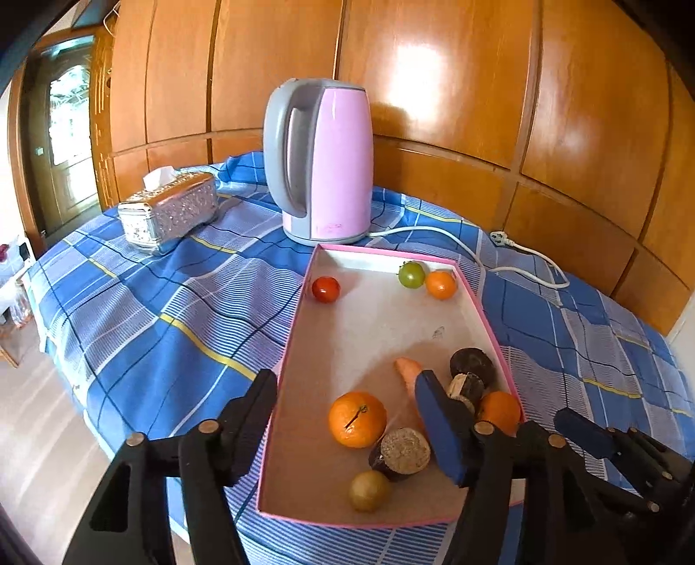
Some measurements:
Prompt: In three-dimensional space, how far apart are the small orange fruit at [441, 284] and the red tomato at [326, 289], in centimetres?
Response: 13.6 cm

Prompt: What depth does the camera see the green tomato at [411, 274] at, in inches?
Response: 12.3 in

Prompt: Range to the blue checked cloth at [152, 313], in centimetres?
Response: 25.9 cm

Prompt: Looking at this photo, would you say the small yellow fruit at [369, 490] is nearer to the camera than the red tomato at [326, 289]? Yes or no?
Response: yes

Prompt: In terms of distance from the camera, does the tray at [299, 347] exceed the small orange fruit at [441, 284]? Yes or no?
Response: no

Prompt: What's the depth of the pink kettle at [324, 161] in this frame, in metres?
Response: 0.311 m

